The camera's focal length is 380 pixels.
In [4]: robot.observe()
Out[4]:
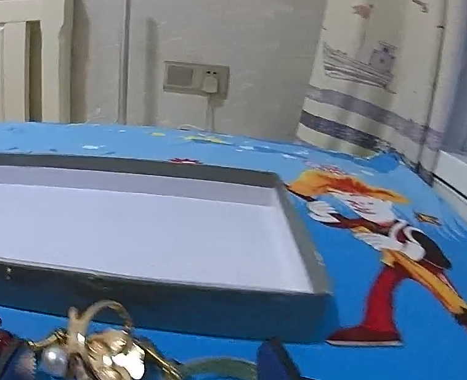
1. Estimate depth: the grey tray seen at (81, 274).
approx. 15.9 cm
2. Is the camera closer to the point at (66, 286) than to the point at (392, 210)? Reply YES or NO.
YES
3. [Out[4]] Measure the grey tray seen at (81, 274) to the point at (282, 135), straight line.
approx. 96.6 cm
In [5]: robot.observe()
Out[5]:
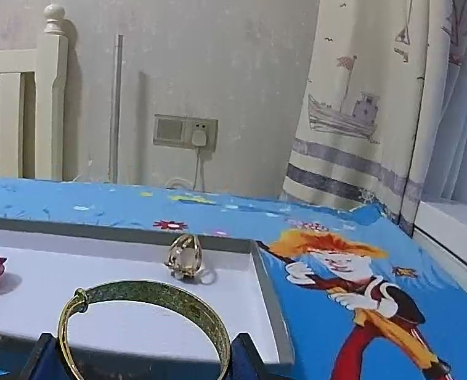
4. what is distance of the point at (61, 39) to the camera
approx. 91.0 cm
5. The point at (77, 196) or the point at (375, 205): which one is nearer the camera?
the point at (77, 196)
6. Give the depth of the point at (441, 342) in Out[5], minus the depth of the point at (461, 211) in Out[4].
-15.6 cm
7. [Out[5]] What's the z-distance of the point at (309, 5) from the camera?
approx. 100.0 cm
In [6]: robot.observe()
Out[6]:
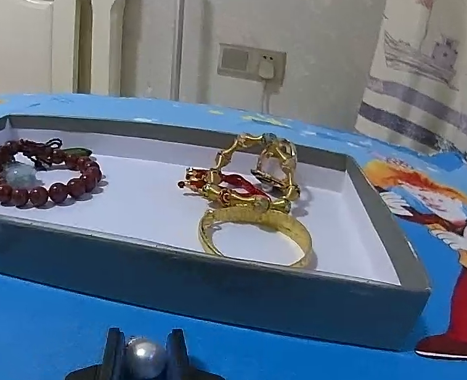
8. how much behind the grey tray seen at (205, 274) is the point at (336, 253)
approx. 7.5 cm
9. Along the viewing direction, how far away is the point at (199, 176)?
approx. 25.9 cm
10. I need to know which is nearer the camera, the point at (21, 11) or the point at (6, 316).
the point at (6, 316)
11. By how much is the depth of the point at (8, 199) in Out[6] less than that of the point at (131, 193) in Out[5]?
35.1 cm
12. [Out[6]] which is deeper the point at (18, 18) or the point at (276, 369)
the point at (18, 18)
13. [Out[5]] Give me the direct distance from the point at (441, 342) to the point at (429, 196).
approx. 33.4 cm
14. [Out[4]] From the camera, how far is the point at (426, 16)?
approx. 53.8 cm
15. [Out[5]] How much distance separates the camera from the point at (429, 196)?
approx. 56.2 cm
